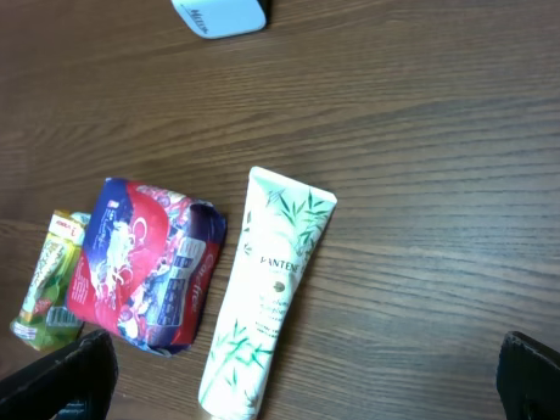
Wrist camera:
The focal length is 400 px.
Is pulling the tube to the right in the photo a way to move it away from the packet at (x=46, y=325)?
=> yes
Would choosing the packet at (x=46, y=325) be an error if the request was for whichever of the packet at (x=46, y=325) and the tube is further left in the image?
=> no
